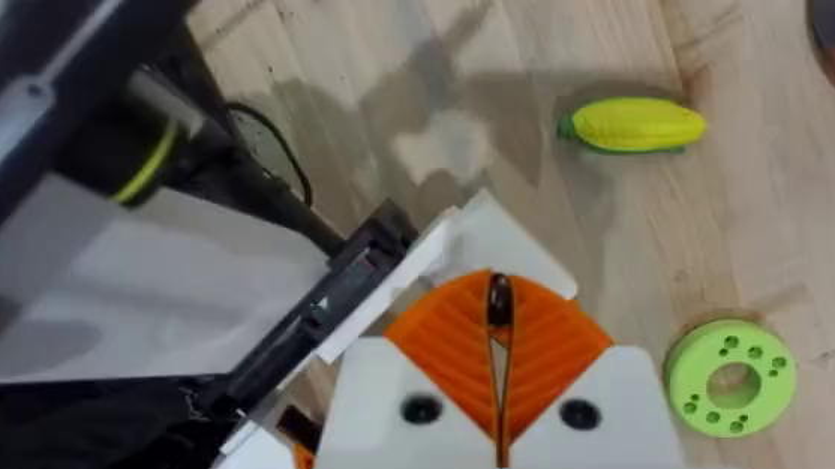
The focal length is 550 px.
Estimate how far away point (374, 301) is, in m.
0.19
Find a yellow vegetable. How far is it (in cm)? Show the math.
Pixel: (619, 125)
Endpoints: (559, 125), (705, 125)
Apparent size = 705 - 559 = 146 px
Physical size ~ 8.9 cm
Distance from the camera = focal length * physical size / apparent size = 550 * 8.9 / 146 = 33.5 cm
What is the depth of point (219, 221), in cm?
15.1
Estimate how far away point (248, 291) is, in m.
0.17
